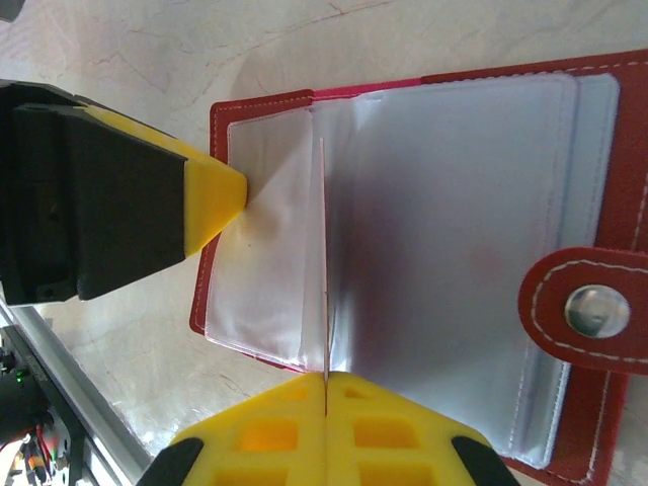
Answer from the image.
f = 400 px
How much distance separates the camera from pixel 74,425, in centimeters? 32.5 centimeters.
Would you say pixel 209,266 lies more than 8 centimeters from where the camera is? Yes.
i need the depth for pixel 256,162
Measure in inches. 6.4 inches.
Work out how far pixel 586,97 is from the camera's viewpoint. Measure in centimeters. 8.7 centimeters.
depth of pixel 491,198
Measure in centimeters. 9.8 centimeters.
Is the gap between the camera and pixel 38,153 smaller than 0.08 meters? No.
